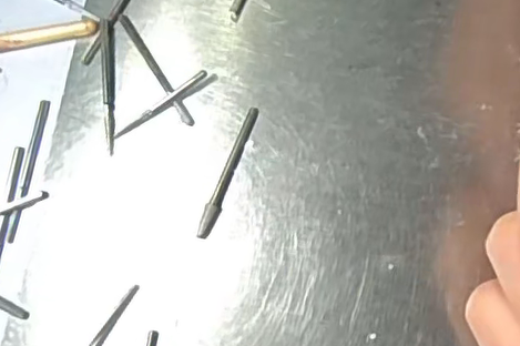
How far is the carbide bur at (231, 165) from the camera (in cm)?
19.3
